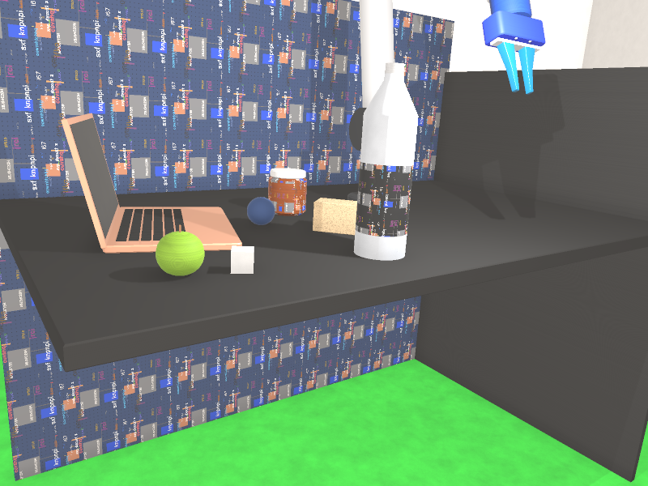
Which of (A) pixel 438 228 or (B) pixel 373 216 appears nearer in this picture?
(B) pixel 373 216

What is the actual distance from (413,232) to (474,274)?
248 mm

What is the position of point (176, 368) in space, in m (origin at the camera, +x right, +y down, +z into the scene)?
(-0.426, 0.363, 1.537)

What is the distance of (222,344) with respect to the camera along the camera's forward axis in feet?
5.273

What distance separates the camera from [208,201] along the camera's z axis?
130.4 cm

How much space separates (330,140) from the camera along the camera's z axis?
165.9 cm

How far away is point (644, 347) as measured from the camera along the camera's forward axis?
141.1cm

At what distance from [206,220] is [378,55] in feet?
1.811

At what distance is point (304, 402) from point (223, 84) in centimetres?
104.1

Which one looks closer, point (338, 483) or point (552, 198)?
point (338, 483)

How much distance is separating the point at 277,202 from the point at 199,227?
9.42 inches

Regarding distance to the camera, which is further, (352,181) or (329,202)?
(352,181)

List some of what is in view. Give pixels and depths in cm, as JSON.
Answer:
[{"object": "bottle", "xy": [385, 169], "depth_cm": 84.0}, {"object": "ball", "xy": [261, 211], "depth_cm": 104.7}, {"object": "cube", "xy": [242, 259], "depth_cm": 76.2}, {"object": "laptop", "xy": [135, 221], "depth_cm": 99.3}]

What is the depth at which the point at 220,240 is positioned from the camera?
35.15 inches

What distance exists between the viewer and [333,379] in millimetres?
1908

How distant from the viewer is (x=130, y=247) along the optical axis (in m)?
0.835

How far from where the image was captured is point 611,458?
1.515 m

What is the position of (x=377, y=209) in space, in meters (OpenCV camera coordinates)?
(0.087, -0.054, 0.857)
